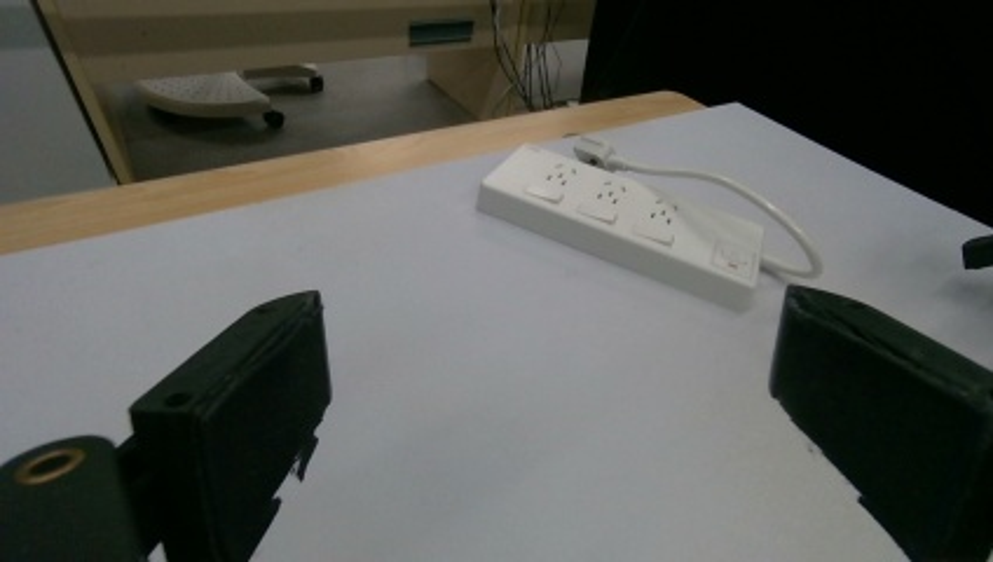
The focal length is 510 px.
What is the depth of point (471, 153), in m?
0.526
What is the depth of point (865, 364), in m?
0.073
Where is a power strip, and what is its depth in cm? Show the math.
Position in the image: (687, 244)
Endpoints: (491, 171), (757, 271)
Size in the image = sqrt((757 - 491)**2 + (271 - 171)**2) = 284 px
Real size ~ 21.0 cm
Distance from the camera = focal length * real size / size in the image = 510 * 21.0 / 284 = 37.7 cm
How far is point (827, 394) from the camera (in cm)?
8.0
